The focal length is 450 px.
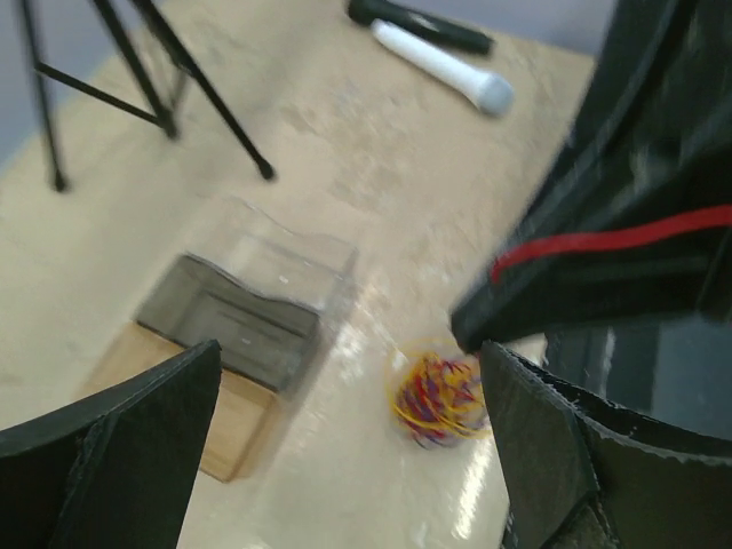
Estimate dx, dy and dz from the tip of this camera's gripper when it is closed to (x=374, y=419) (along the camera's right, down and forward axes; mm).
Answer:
(9, 115, 293)

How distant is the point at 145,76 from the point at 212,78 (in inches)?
6.22

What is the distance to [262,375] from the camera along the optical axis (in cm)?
45.7

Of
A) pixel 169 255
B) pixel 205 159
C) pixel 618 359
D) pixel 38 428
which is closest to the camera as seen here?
pixel 38 428

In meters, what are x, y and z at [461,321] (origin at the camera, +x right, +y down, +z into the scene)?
(0.030, 0.015, 0.151)

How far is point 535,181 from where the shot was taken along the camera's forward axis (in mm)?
572

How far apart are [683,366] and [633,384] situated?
61 millimetres

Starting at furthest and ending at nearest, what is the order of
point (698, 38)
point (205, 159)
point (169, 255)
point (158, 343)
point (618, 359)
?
point (205, 159)
point (169, 255)
point (618, 359)
point (158, 343)
point (698, 38)

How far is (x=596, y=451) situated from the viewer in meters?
0.074

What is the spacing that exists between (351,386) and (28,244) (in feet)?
1.368

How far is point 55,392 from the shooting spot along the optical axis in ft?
1.459

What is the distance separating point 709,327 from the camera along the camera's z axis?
48.0 cm

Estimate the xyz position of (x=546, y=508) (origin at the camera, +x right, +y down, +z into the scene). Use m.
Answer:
(0.037, 0.049, 0.095)

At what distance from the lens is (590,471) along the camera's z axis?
7.6 centimetres

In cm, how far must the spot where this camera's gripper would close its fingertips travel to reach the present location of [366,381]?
32.0

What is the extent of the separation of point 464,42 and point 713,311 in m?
0.627

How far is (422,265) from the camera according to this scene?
1.694 ft

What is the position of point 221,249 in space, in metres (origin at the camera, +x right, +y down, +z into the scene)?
(-0.177, -0.033, 0.519)

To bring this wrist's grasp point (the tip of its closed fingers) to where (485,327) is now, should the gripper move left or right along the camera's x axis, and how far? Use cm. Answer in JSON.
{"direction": "right", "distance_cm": 4.5}

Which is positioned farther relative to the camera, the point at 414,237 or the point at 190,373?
the point at 414,237

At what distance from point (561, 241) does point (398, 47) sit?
612 mm

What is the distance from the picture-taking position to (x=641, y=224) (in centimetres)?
12.6

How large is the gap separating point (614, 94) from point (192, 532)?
0.452 metres

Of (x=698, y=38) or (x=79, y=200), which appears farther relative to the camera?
(x=79, y=200)

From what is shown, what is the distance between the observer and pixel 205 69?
65.0 centimetres

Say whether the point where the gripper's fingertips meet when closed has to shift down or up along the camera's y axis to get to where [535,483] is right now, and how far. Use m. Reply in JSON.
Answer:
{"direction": "down", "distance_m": 0.022}

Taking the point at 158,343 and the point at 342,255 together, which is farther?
the point at 342,255
